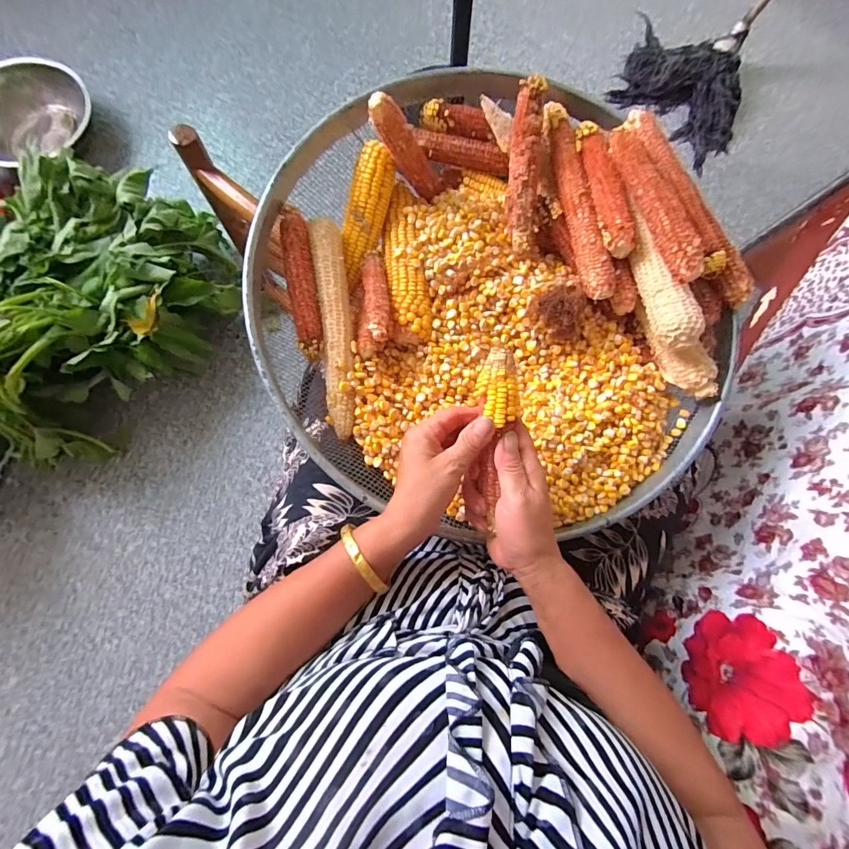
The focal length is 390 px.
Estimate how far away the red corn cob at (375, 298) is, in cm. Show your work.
Edge pixels: (375, 251), (366, 358)
Real size ≈ 11.4 cm
Size in pixels = sqrt((375 - 366)^2 + (358 - 251)^2) = 107 px
Depth = focal length * real size / size in pixels = 390 * 11.4 / 107 = 41.6 cm
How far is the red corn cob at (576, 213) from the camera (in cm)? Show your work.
Edge pixels: (547, 104), (605, 298)
Real size ≈ 21.7 cm
Size in pixels = sqrt((605 - 547)^2 + (298 - 104)^2) = 202 px
Depth = focal length * real size / size in pixels = 390 * 21.7 / 202 = 41.9 cm
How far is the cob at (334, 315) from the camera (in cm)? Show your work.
Edge pixels: (324, 217), (348, 438)
Real size ≈ 23.0 cm
Size in pixels = sqrt((348 - 324)^2 + (438 - 217)^2) = 222 px
Depth = focal length * real size / size in pixels = 390 * 23.0 / 222 = 40.4 cm
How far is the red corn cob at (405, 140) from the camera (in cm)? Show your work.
Edge pixels: (372, 94), (434, 197)
Real size ≈ 12.8 cm
Size in pixels = sqrt((434 - 372)^2 + (197 - 94)^2) = 120 px
Depth = focal length * real size / size in pixels = 390 * 12.8 / 120 = 41.6 cm
